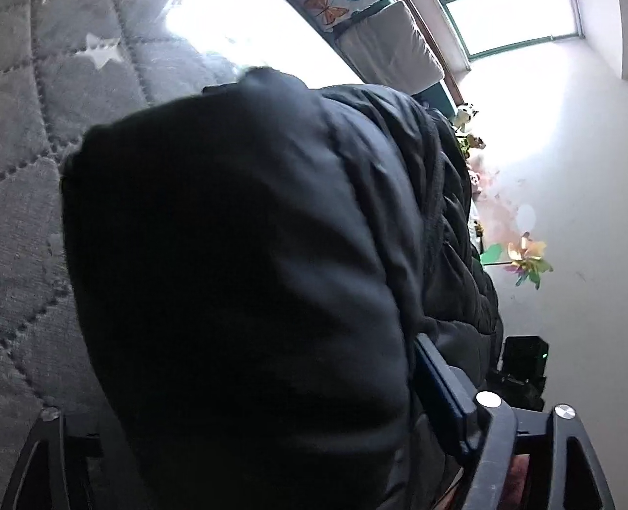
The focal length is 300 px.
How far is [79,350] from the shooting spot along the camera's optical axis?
0.10 meters

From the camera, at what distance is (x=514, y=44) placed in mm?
1935

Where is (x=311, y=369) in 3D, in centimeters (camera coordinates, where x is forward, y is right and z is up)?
(6.0, 0.0, -2.4)

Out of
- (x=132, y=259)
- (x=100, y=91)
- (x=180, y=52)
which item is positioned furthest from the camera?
(x=180, y=52)

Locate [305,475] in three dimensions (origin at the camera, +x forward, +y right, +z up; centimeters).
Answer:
(5.6, -0.2, -5.2)

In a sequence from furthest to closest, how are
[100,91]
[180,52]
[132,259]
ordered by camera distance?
[180,52] → [100,91] → [132,259]

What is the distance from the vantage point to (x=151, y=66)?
0.462 ft

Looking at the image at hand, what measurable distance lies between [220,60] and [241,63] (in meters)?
0.02

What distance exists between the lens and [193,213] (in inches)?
2.18

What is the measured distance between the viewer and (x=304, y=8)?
116.3 centimetres

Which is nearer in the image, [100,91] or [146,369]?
[146,369]

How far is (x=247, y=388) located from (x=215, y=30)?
25.8 centimetres

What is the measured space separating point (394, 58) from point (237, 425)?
197.9 cm

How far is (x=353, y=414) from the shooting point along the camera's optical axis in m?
0.06

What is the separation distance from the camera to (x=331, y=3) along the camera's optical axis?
1.15 meters

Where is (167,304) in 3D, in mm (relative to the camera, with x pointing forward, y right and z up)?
(57, -31, -10)

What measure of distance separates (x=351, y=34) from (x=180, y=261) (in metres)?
1.81

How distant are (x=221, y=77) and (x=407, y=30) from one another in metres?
1.77

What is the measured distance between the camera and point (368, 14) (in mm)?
1235

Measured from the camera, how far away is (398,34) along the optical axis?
1.35 m

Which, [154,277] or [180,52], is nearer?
[154,277]

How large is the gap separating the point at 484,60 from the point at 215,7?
3297 mm

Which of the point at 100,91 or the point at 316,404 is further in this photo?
the point at 100,91
